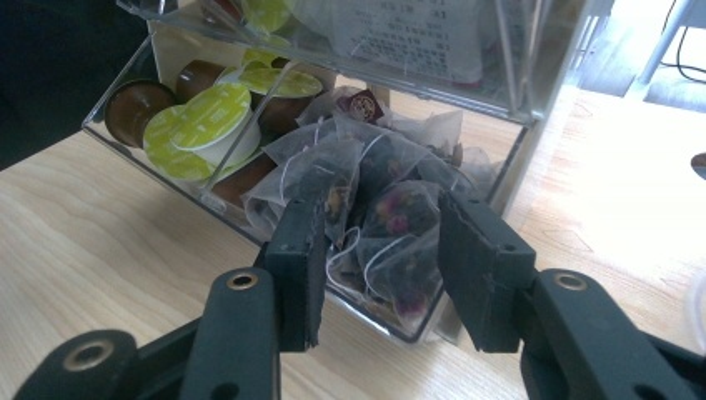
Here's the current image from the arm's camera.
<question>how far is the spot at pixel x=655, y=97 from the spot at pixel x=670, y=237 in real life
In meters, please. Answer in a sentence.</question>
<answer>I'd say 1.618 m.</answer>
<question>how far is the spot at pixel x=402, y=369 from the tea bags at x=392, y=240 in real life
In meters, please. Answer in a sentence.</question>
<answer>I'd say 0.075 m.</answer>
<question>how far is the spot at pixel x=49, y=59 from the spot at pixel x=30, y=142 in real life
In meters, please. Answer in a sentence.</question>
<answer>I'd say 0.229 m.</answer>
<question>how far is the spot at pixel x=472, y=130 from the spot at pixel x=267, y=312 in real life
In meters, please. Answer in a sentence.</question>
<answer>I'd say 0.303 m.</answer>
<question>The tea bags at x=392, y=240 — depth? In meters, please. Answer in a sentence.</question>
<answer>I'd estimate 0.170 m.</answer>
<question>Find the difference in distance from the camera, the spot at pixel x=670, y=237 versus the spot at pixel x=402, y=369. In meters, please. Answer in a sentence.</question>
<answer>Depth difference is 0.046 m.</answer>
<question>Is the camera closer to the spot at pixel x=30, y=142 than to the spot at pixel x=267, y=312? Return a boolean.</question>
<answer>False</answer>
